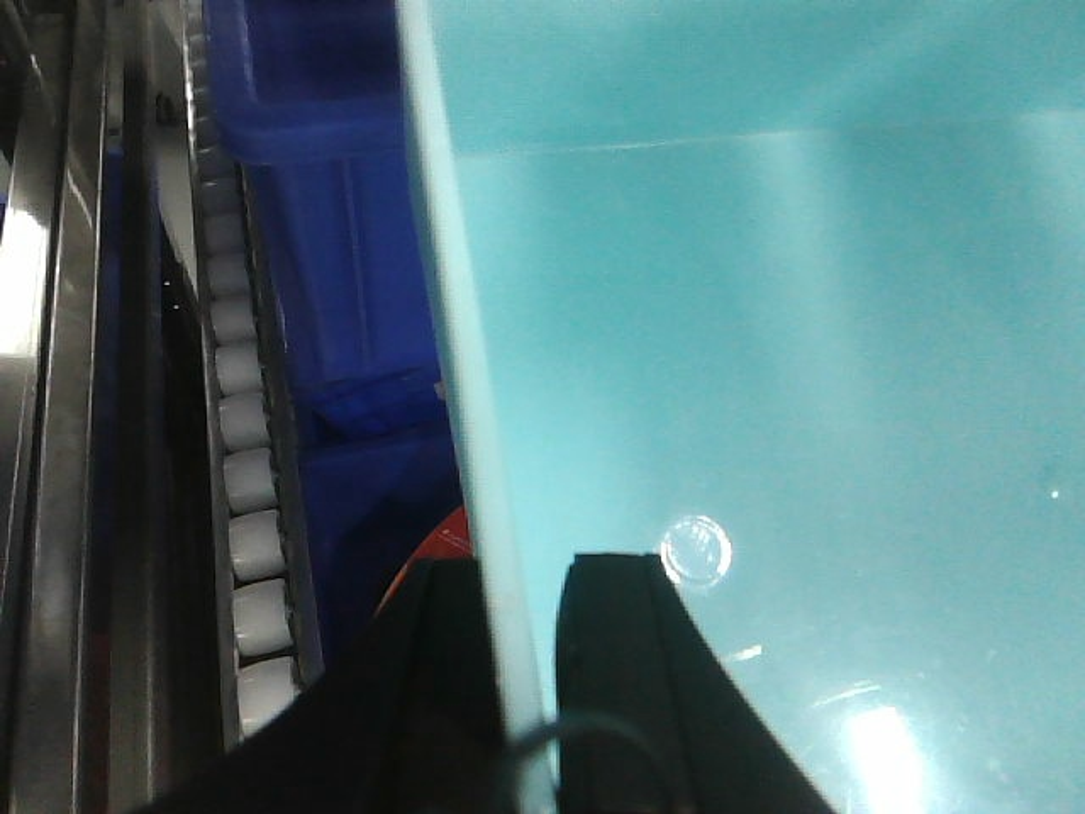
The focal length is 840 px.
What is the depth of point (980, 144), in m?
0.25
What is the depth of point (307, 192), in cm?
35.5
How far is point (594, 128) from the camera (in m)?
0.23
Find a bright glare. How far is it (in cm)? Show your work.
Location: (884, 750)
Opposite edges: (855, 771), (919, 755)
Span in the image = sqrt((919 - 855)^2 + (771 - 755)^2) = 66 px
True span ≈ 1.6 cm
Depth = focal length * true span / span in the image = 840 * 1.6 / 66 = 20.4 cm
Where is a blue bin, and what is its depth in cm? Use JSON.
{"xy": [326, 236], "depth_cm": 38.2}
